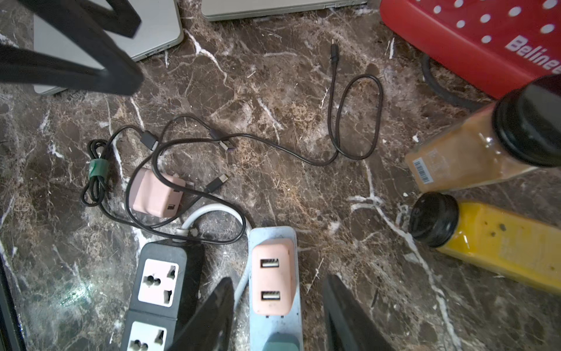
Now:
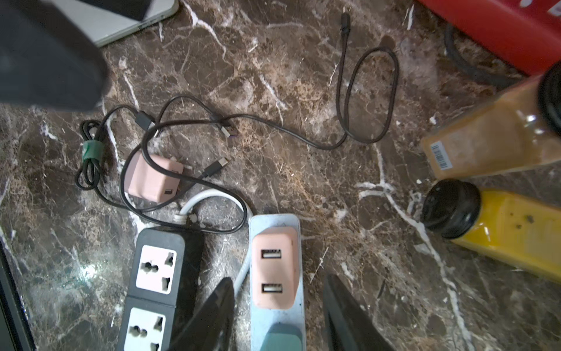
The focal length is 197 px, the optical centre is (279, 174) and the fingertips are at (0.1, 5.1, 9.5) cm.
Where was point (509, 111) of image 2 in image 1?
[473, 133]
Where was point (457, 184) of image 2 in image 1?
[438, 197]
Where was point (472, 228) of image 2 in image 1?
[453, 237]
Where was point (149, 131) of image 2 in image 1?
[158, 148]
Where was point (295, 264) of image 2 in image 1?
[292, 273]
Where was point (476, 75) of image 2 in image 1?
[450, 99]
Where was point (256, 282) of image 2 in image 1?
[255, 290]
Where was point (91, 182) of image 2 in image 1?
[96, 198]
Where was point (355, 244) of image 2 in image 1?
[348, 255]
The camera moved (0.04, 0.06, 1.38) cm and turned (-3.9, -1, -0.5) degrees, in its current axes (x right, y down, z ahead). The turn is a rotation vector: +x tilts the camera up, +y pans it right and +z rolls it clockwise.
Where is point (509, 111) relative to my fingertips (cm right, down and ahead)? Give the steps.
In image 1: (473, 133)
Lens distortion: small
Without the rotation = (473, 133) rotated by (3.9, 1, 0.5) degrees = (484, 120)
Shift in x = 484 − 509 = -25 px
Pixels from centre = 484 − 279 = 205 px
Depth = (focal length × move right − pixels from centre × move ahead) ÷ shift = (197 × 0.04 − 205 × 1.38) ÷ (-25) = (7.88 − 282.9) ÷ (-25) = -275.02 ÷ (-25) = 11.0 cm
Right of the camera ≈ 12.9 cm
Down from the camera ≈ -3.3 cm
From the fingertips = (right, down, depth) − fingertips = (12.9, -3.3, 11.0) − (0.1, 5.1, 9.5) = (12.8, -8.4, 1.5) cm
Is that point where the fingertips would close? no
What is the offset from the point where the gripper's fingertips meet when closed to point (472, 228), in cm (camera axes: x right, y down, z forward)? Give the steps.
In image 1: (453, 237)
Lens distortion: small
Without the rotation = (453, 237) rotated by (3.9, 1, 0.5) degrees = (455, 225)
Shift in x = 455 − 472 = -17 px
Pixels from centre = 455 − 279 = 176 px
Depth = (focal length × move right − pixels from centre × move ahead) ÷ shift = (197 × 0.04 − 176 × 1.38) ÷ (-17) = (7.88 − 242.88) ÷ (-17) = -235 ÷ (-17) = 13.8 cm
Right of the camera ≈ 13.6 cm
Down from the camera ≈ 3.6 cm
From the fingertips = (right, down, depth) − fingertips = (13.6, 3.6, 13.8) − (0.1, 5.1, 9.5) = (13.5, -1.5, 4.3) cm
Is that point where the fingertips would close? no
